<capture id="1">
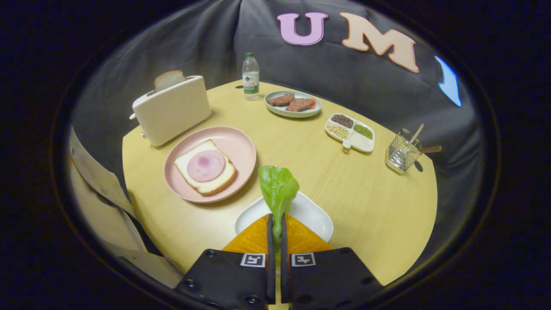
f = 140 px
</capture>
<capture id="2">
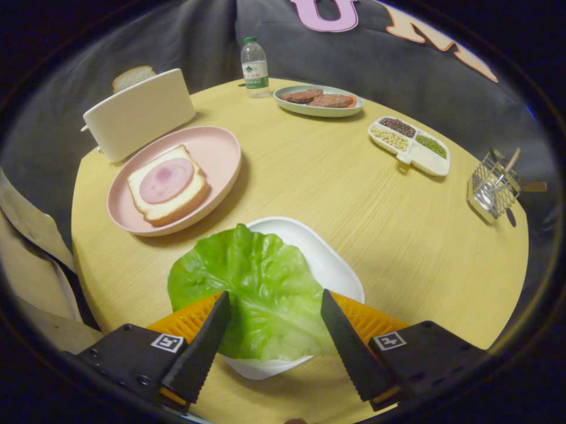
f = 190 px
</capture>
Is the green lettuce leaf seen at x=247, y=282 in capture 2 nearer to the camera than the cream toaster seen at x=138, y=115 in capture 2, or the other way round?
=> green lettuce leaf
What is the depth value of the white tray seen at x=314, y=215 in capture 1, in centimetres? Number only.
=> 22.4
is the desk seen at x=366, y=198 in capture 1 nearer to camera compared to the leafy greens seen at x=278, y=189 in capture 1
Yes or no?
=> no
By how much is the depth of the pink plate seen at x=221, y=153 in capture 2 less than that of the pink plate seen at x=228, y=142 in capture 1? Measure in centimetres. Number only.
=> 6.1
